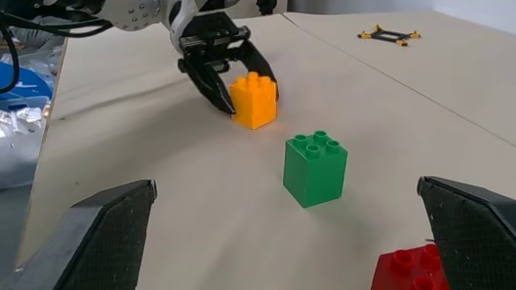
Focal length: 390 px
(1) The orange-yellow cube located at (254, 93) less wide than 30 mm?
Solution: No.
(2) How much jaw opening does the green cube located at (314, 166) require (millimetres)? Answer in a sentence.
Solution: The width across the green cube located at (314, 166) works out to 42 mm.
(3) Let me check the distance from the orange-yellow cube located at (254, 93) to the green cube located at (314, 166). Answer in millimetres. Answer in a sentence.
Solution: Taking depth into account, the orange-yellow cube located at (254, 93) and the green cube located at (314, 166) are 119 mm apart.
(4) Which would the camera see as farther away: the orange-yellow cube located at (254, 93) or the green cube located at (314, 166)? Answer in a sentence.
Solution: Ranking the orange-yellow cube located at (254, 93) and the green cube located at (314, 166) by depth, the farther comes out as the orange-yellow cube.
